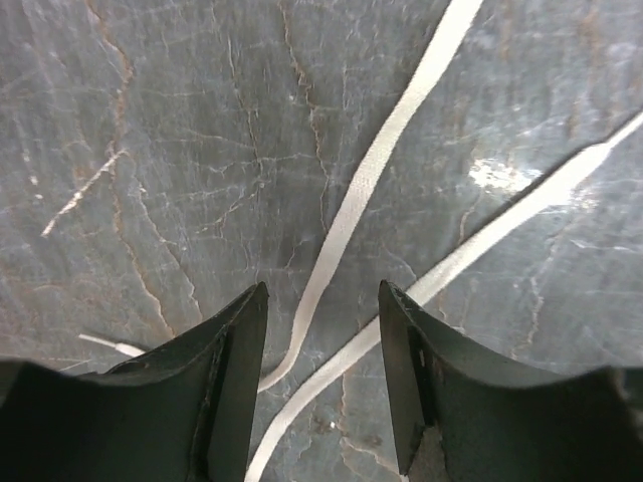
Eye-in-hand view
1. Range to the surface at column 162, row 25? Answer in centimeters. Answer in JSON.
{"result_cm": 12.8}
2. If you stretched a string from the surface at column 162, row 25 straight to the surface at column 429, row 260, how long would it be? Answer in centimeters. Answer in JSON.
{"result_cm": 12.3}
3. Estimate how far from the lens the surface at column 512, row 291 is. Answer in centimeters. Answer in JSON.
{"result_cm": 14.6}
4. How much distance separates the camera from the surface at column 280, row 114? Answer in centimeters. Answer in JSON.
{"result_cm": 13.4}
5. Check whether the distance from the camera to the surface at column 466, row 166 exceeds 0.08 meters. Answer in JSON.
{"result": true}
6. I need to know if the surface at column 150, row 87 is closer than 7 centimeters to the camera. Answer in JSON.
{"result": false}
